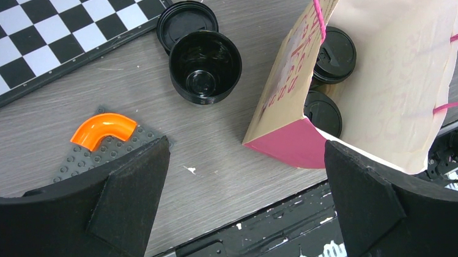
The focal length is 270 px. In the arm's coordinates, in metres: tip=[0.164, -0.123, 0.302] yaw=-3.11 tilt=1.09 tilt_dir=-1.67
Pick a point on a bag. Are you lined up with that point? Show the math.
Bag: pixel (402, 6)
Where the gripper would land if lowered straight down: (206, 160)
Error right in the image ~ 0.213 m
Error up in the image ~ 0.177 m
Image right, in the arm's axes = (cos(yaw), sin(yaw)) = (cos(-3.11), sin(-3.11)) = (-1.000, -0.032)
Image up, in the arm's axes = (-sin(yaw), cos(yaw)) = (0.032, -1.000)
Move = error right * image right + error up * image up = 0.213 * (-1.000, -0.032) + 0.177 * (0.032, -1.000) = (-0.207, -0.184) m
Target = tip + move = (0.164, -0.123) + (-0.207, -0.184) = (-0.043, -0.307) m
Distance to move = sqrt((-0.207)**2 + (-0.184)**2) = 0.277 m
Lined up (within 0.02 m)? 0.277 >= 0.02, so no
